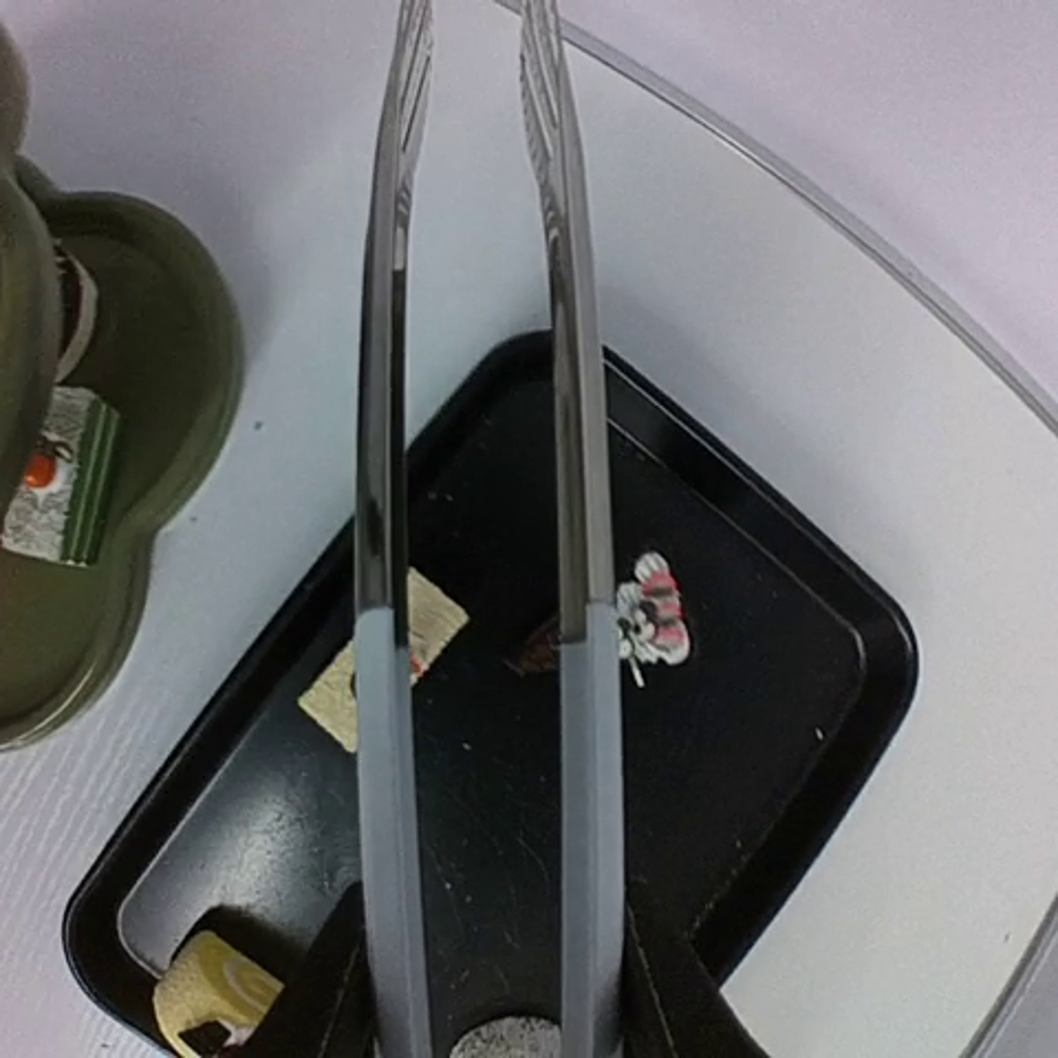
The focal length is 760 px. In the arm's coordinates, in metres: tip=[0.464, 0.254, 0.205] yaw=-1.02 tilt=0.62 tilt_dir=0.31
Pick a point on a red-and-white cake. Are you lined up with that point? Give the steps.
Red-and-white cake: pixel (649, 616)
Going straight down, the gripper lands at: (500, 916)
Offset right in the picture ≈ 0.081 m
Offset up in the picture ≈ 0.043 m
Picture right, in the arm's axes = (cos(yaw), sin(yaw)) = (cos(-1.02), sin(-1.02)) = (0.523, -0.852)
Picture up, in the arm's axes = (-sin(yaw), cos(yaw)) = (0.852, 0.523)
Move = offset right · picture right + offset up · picture up = 0.081 · (0.523, -0.852) + 0.043 · (0.852, 0.523) = (0.079, -0.047) m
Target = tip + move = (0.464, 0.254) + (0.079, -0.047) = (0.543, 0.207) m
Length of the move = √(0.079² + (-0.047)²) = 0.092 m
Lined up (within 0.02 m)? 0.092 ≥ 0.02, so no
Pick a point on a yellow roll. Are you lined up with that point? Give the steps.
Yellow roll: pixel (217, 1006)
Going straight down, the gripper lands at: (500, 916)
Offset right in the picture ≈ -0.080 m
Offset up in the picture ≈ -0.102 m
Picture right, in the arm's axes = (cos(yaw), sin(yaw)) = (cos(-1.02), sin(-1.02)) = (0.523, -0.852)
Picture up, in the arm's axes = (-sin(yaw), cos(yaw)) = (0.852, 0.523)
Move = offset right · picture right + offset up · picture up = -0.080 · (0.523, -0.852) + (-0.102) · (0.852, 0.523) = (-0.129, 0.015) m
Target = tip + move = (0.464, 0.254) + (-0.129, 0.015) = (0.335, 0.269) m
Length of the move = √((-0.129)² + 0.015²) = 0.130 m
Lined up (within 0.02 m)? 0.130 ≥ 0.02, so no
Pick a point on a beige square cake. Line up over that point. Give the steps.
Beige square cake: pixel (435, 616)
Going straight down, the gripper lands at: (500, 916)
Offset right in the picture ≈ 0.005 m (measured in the arm's xy plane; from this camera angle, the point appears left of the landing spot)
Offset up in the picture ≈ 0.045 m
Picture right, in the arm's axes = (cos(yaw), sin(yaw)) = (cos(-1.02), sin(-1.02)) = (0.523, -0.852)
Picture up, in the arm's axes = (-sin(yaw), cos(yaw)) = (0.852, 0.523)
Move = offset right · picture right + offset up · picture up = 0.005 · (0.523, -0.852) + 0.045 · (0.852, 0.523) = (0.041, 0.019) m
Target = tip + move = (0.464, 0.254) + (0.041, 0.019) = (0.505, 0.273) m
Length of the move = √(0.041² + 0.019²) = 0.045 m
Lined up before the move (within 0.02 m)? 0.045 ≥ 0.02, so no
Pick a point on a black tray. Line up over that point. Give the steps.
Black tray: pixel (785, 726)
Going straight down, the gripper lands at: (500, 916)
Offset right in the picture ≈ 0.163 m
Offset up in the picture ≈ -0.008 m (measured in the arm's xy plane; from this camera angle, the point appears above the landing spot)
Picture right, in the arm's axes = (cos(yaw), sin(yaw)) = (cos(-1.02), sin(-1.02)) = (0.523, -0.852)
Picture up, in the arm's axes = (-sin(yaw), cos(yaw)) = (0.852, 0.523)
Move = offset right · picture right + offset up · picture up = 0.163 · (0.523, -0.852) + (-0.008) · (0.852, 0.523) = (0.078, -0.143) m
Target = tip + move = (0.464, 0.254) + (0.078, -0.143) = (0.542, 0.111) m
Length of the move = √(0.078² + (-0.143)²) = 0.163 m
Lined up before the move (within 0.02 m)? 0.163 ≥ 0.02, so no
